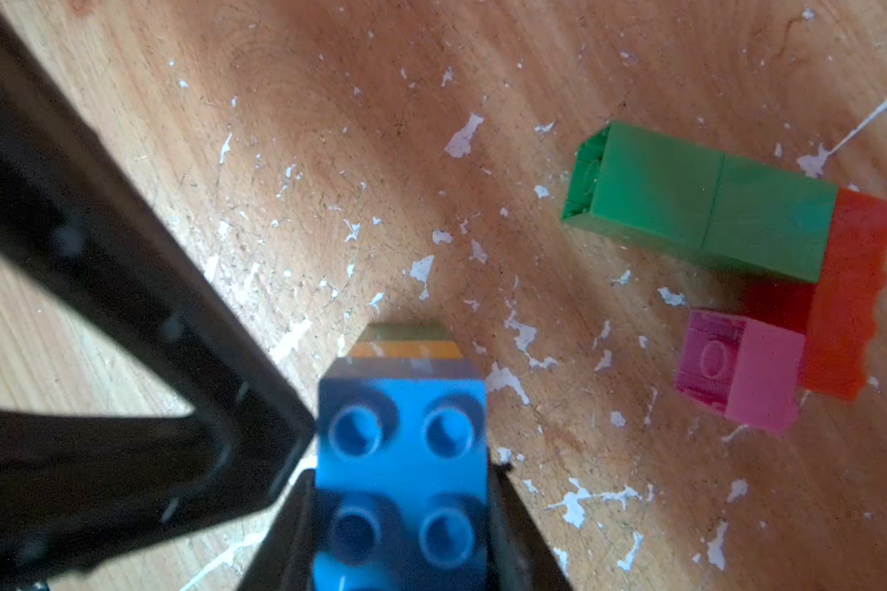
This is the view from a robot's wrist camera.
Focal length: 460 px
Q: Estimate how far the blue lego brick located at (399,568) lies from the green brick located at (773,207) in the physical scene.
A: 15.6 centimetres.
